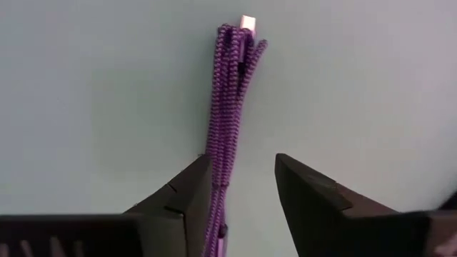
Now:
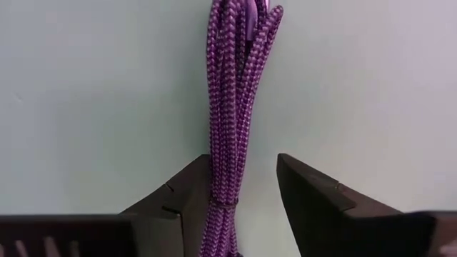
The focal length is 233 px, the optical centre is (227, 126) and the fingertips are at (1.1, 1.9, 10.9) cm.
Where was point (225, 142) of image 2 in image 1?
[223, 139]
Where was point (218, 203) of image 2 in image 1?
[215, 185]
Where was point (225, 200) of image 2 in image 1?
[220, 183]
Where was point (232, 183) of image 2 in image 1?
[227, 170]
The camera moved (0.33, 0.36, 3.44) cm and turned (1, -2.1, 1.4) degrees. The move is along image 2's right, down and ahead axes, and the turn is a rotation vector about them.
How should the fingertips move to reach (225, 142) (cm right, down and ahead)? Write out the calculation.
Match in image 1: (223, 139)
Lens distortion: small
Without the rotation = (223, 139) rotated by (-1, 2.1, -1.4) degrees = (232, 143)
Disparity in x = 232 - 225 = 7 px, too small to triangulate
Depth by eye ≈ 10.4 cm
Right of the camera = (x - centre x) × depth / focal length = (225 - 227) × 10.4 / 233 = -0.1 cm
Down from the camera = (y - centre y) × depth / focal length = (142 - 126) × 10.4 / 233 = 0.7 cm
Offset = (right, down, depth) - fingertips = (-0.1, 0.7, 10.4) - (1.1, 1.9, 10.9) = (-1.2, -1.2, -0.5) cm
If I closed now, would that point be between the fingertips? maybe
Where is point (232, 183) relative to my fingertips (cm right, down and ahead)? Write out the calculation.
Match in image 1: (227, 170)
Lens distortion: small
Without the rotation = (227, 170) rotated by (-1, 2.1, -1.4) degrees = (237, 174)
Disparity in y = 174 - 183 = -9 px, too small to triangulate
Depth by eye ≈ 10.8 cm
Right of the camera = (x - centre x) × depth / focal length = (232 - 227) × 10.8 / 233 = 0.2 cm
Down from the camera = (y - centre y) × depth / focal length = (183 - 126) × 10.8 / 233 = 2.6 cm
Offset = (right, down, depth) - fingertips = (0.2, 2.6, 10.8) - (1.1, 1.9, 10.9) = (-0.9, 0.7, -0.1) cm
If I closed now, would that point be between the fingertips? yes
